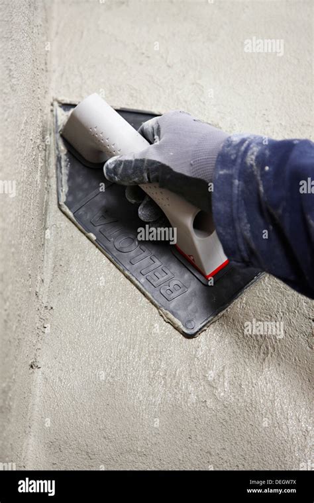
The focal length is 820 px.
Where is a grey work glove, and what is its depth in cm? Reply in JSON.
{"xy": [170, 162], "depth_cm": 75.3}
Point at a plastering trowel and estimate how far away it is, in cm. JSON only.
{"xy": [122, 219], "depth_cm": 83.8}
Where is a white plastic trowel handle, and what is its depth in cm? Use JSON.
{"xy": [125, 139], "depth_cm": 81.8}
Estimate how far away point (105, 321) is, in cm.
78.5
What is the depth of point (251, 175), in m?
0.689
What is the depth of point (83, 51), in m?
0.945
